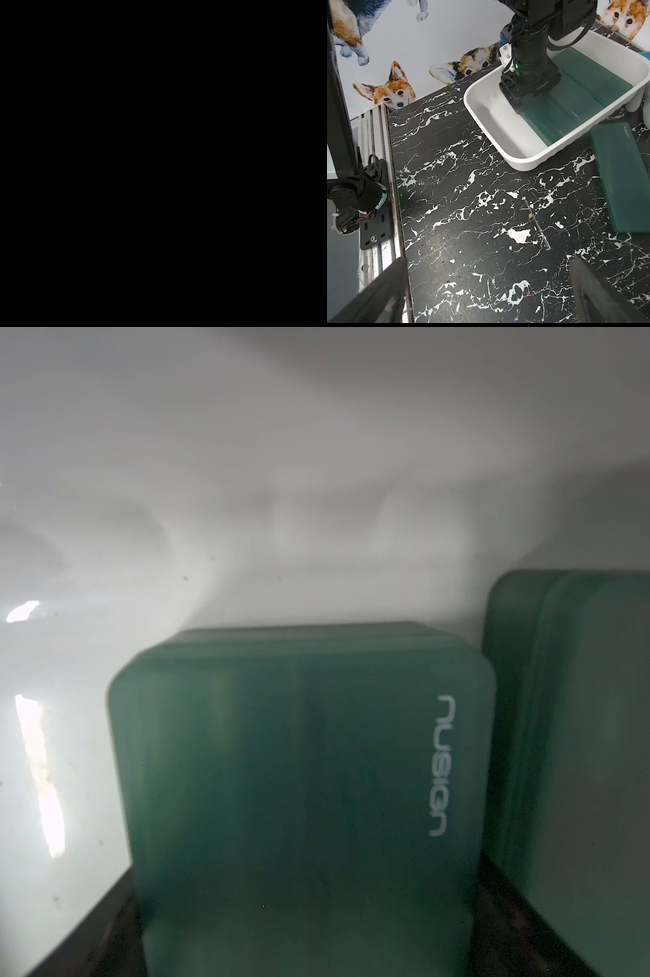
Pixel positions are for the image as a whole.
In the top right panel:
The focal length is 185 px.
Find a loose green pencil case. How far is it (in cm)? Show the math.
Pixel: (627, 179)
Endpoints: (603, 189), (647, 172)
Size in the image = sqrt((647 - 603)^2 + (189 - 172)^2) = 47 px
True size ≈ 7.9 cm
Distance = focal length * true size / size in the image = 185 * 7.9 / 47 = 31.1 cm
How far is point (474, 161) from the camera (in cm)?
43.2
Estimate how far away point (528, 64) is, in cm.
30.2
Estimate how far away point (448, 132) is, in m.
0.49
